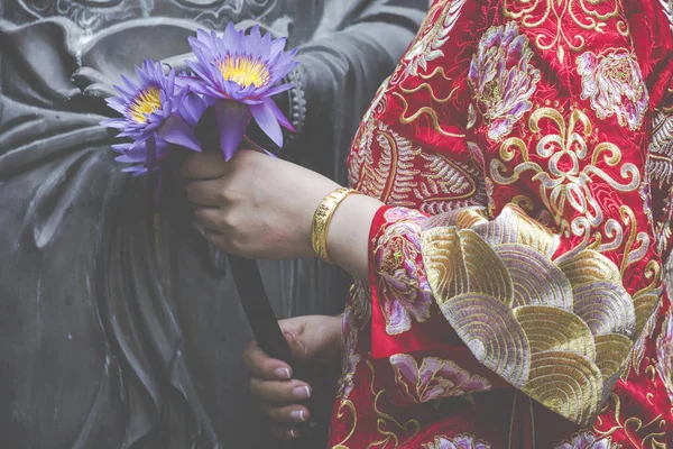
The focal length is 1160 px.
the purple lotus flower at column 241, row 82 grip opening = 0.10 meters
depth to the purple lotus flower at column 241, row 82 = 0.96 meters
width (the bouquet of lotus flowers) = 0.14 meters
measured depth of the gold bangle bracelet = 0.96 meters
